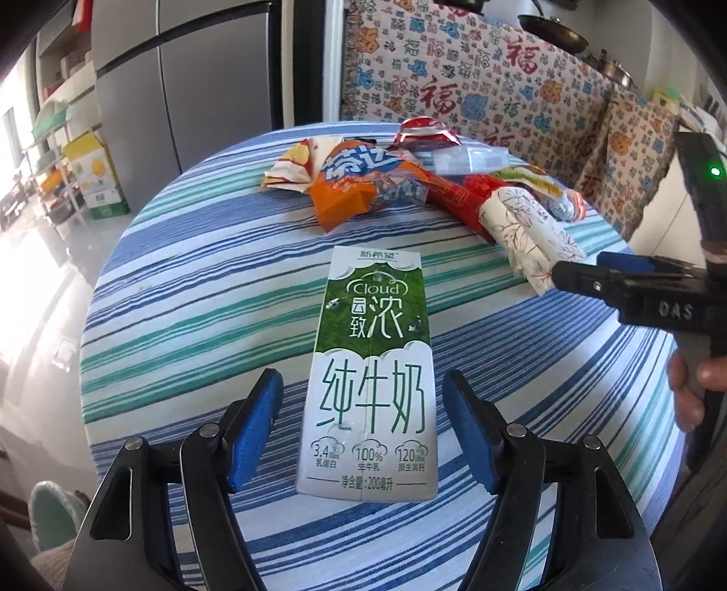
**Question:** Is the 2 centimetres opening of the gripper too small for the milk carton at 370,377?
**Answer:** yes

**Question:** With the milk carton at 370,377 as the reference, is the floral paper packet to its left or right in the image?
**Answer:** right

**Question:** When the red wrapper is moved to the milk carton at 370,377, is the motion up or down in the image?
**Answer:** down

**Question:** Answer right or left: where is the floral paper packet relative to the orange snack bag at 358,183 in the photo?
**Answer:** right

